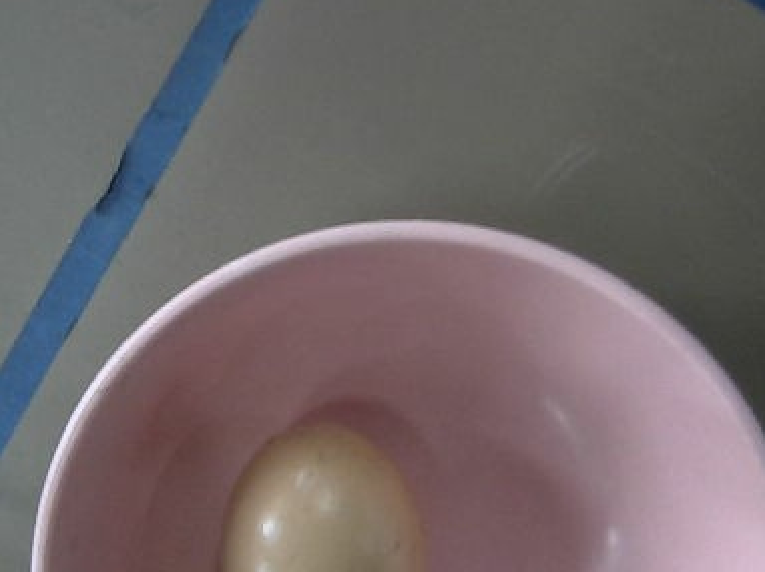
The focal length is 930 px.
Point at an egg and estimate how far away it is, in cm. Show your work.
Position in the image: (322, 532)
Endpoints: (221, 563), (422, 563)
Span in pixels = 422 - 221 = 201 px
Real span ~ 4.2 cm
Distance = focal length * real span / span in pixels = 930 * 4.2 / 201 = 19.4 cm
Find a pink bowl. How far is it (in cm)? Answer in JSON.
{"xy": [603, 502], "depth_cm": 19.9}
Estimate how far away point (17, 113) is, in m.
0.212
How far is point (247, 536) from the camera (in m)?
0.191
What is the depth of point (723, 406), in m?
0.156
